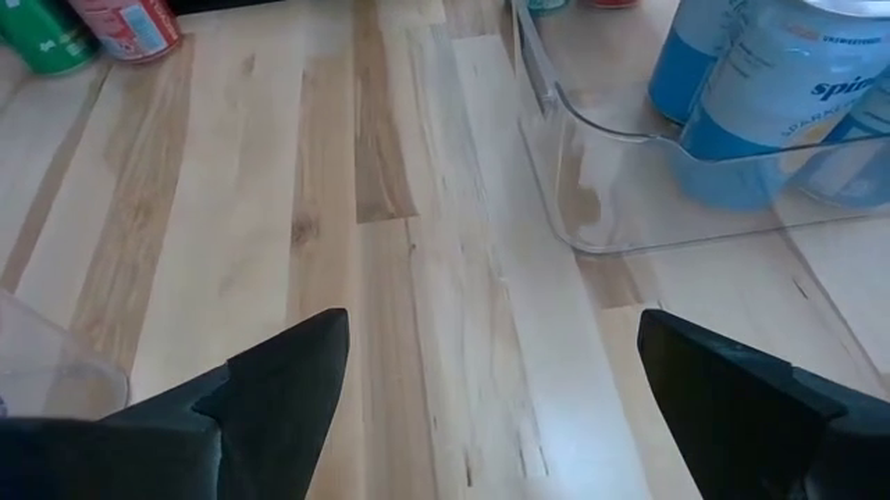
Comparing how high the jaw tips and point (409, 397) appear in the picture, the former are higher.
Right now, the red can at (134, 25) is 43.7 centimeters from the gripper tips.
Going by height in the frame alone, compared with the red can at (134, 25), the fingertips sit lower.
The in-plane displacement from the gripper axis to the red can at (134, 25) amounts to 27.8 centimeters to the left and 10.3 centimeters up.
